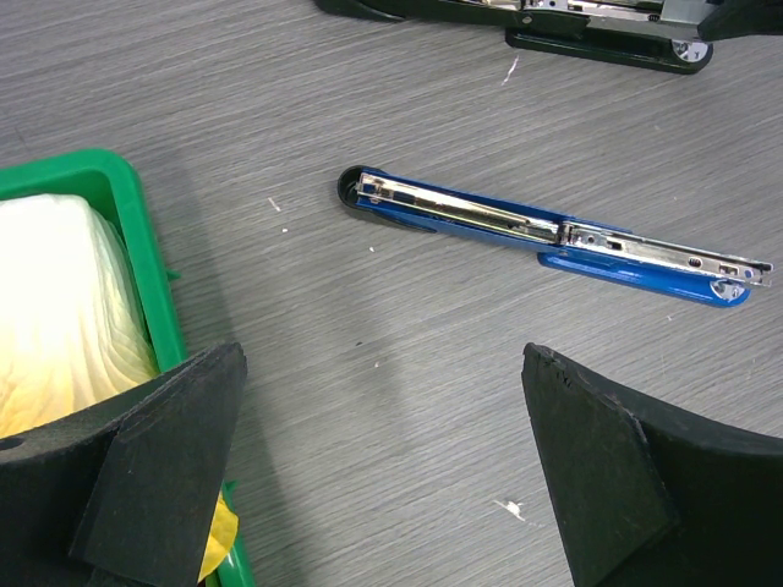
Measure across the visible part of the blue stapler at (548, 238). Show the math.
Real size: about 27.8 cm
Opposite edges: (338, 187), (750, 287)
Apparent size = sqrt((750 - 338)^2 + (287 - 187)^2) = 424 px
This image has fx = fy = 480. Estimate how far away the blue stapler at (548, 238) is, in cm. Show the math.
Depth = focal length * real size / apparent size = 480 * 27.8 / 424 = 31.5 cm
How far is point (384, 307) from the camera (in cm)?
30.4
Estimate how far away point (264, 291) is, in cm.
29.5
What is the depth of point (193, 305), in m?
0.289
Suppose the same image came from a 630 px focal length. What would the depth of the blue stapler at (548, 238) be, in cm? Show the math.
Depth = focal length * real size / apparent size = 630 * 27.8 / 424 = 41.3 cm
